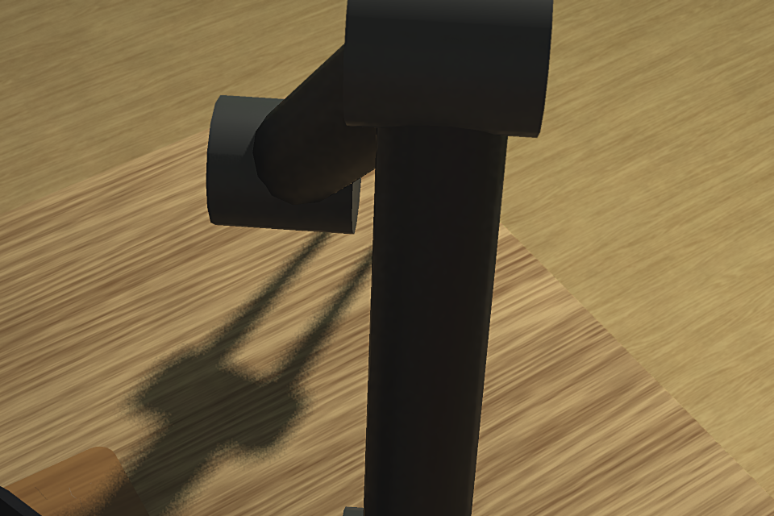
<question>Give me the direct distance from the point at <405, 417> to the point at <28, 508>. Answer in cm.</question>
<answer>34.6 cm</answer>
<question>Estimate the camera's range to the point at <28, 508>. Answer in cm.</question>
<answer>88.7 cm</answer>
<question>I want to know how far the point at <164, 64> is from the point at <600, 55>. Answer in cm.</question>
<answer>83.7 cm</answer>
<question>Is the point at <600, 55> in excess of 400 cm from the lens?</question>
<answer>no</answer>
